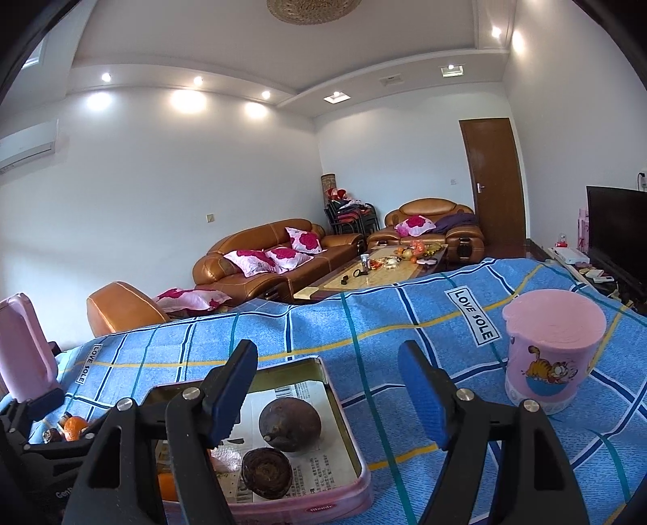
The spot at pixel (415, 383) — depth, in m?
0.092m
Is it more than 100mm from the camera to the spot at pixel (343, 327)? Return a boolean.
true
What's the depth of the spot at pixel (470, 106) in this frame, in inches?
108.5in
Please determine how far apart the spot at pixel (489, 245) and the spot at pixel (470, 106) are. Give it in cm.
230.0cm
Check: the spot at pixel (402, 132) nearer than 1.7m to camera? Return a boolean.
false
